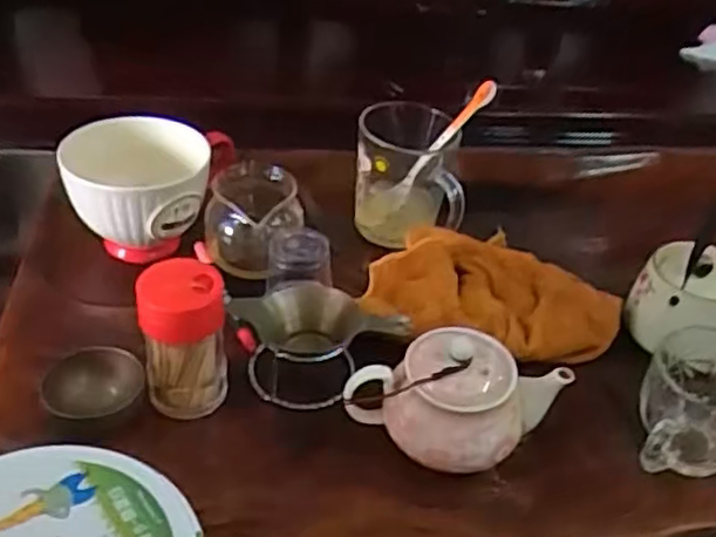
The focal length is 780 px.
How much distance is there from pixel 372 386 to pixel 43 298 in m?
0.26

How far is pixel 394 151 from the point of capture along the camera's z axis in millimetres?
656

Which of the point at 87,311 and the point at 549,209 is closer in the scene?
the point at 87,311

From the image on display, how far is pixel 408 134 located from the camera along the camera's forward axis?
0.67m

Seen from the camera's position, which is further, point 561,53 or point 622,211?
point 561,53

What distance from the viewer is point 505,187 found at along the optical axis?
0.79 m

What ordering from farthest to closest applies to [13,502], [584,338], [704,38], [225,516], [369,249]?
1. [704,38]
2. [369,249]
3. [584,338]
4. [225,516]
5. [13,502]

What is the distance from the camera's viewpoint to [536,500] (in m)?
0.48

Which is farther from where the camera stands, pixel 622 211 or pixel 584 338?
pixel 622 211

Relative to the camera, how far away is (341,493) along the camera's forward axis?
46.6 cm

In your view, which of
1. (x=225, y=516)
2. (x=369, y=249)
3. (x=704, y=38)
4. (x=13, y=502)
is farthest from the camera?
(x=704, y=38)

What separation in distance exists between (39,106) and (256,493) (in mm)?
939

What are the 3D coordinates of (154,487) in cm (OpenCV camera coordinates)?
(-8.6, 9.3, 33.3)

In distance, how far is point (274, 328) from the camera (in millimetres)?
544

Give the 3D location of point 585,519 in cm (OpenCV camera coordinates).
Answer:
(13.8, 15.2, 46.7)

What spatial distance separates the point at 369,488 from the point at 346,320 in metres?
0.12

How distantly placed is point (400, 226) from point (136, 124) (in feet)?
0.79

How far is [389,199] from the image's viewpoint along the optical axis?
2.249ft

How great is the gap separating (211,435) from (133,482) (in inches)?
6.87

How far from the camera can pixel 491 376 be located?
1.532ft

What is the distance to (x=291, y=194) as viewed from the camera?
0.61 meters

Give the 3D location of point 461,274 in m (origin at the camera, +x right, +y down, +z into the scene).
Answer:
(0.079, 0.005, 0.591)

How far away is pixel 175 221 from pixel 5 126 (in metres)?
0.80
